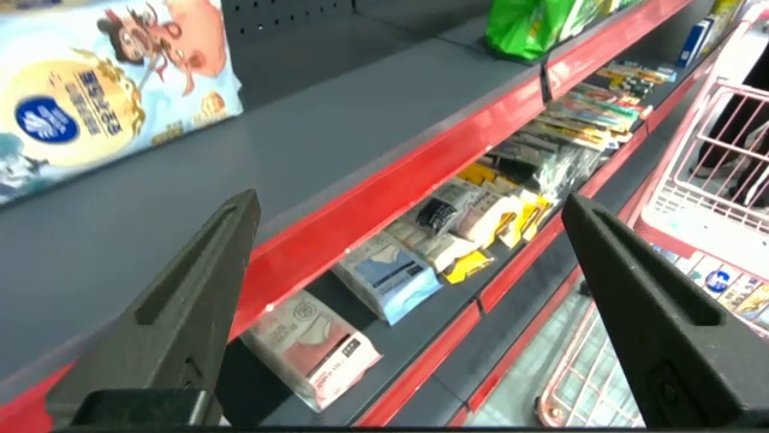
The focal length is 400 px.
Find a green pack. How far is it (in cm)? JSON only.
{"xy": [530, 23], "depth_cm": 41.9}
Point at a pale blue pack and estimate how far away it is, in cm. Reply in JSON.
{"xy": [118, 79], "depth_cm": 26.6}
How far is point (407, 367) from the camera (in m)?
0.618
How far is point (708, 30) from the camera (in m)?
1.346
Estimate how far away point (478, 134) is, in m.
0.369
